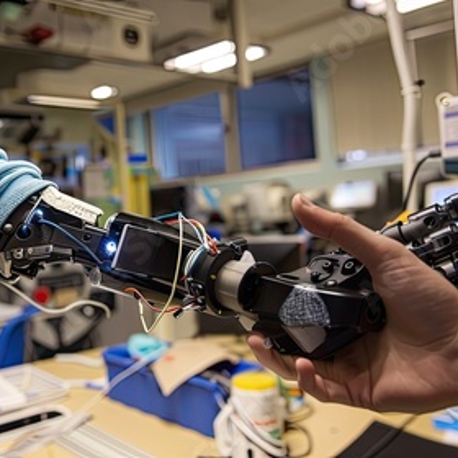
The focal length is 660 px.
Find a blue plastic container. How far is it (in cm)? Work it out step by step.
Location: (180, 401)
Edge pixels: (107, 375), (224, 399)
Span in the image = sqrt((224 - 107)^2 + (399 - 375)^2) = 119 px
Actual span: about 21.0 cm
Distance from the camera = focal length * actual span / span in the image = 660 * 21.0 / 119 = 116.5 cm
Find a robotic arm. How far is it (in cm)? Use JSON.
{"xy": [236, 277], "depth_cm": 61.5}
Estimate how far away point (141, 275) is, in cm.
63.2
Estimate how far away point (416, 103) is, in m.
1.265
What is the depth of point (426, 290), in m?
0.612
